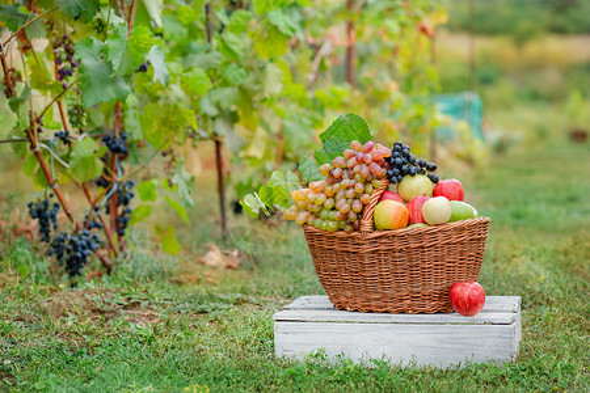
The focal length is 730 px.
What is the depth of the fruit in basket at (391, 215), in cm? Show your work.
Edges: (373, 215), (408, 215)
Real span ≈ 13.1 cm
Span in the image = 408 − 373 = 35 px
Depth = focal length × real span / span in the image = 730 × 13.1 / 35 = 273.2 cm
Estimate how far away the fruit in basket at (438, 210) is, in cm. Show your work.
Edges: (421, 210), (452, 210)
Real span ≈ 11.0 cm
Span in the image = 452 − 421 = 31 px
Depth = focal length × real span / span in the image = 730 × 11.0 / 31 = 259.0 cm
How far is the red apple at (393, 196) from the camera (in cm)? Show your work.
Edges: (378, 200), (404, 201)
Real span ≈ 9.9 cm
Span in the image = √((404 − 378)² + (201 − 200)²) = 26 px
Depth = focal length × real span / span in the image = 730 × 9.9 / 26 = 278.0 cm
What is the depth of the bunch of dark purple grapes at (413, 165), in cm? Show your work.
Edges: (388, 165), (436, 165)
Real span ≈ 18.8 cm
Span in the image = 436 − 388 = 48 px
Depth = focal length × real span / span in the image = 730 × 18.8 / 48 = 285.9 cm
